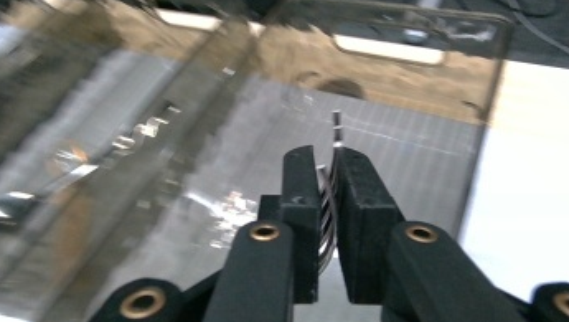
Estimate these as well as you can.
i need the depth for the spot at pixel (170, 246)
0.229 metres.

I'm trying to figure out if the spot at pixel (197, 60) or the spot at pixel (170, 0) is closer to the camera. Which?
The spot at pixel (197, 60).

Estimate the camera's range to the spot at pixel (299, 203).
0.077 metres.

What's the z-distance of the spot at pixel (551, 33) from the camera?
1.152 metres.

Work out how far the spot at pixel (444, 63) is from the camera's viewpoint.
0.247 metres.

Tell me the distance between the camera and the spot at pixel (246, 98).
0.254 metres.

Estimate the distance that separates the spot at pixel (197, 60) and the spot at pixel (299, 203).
0.206 metres.

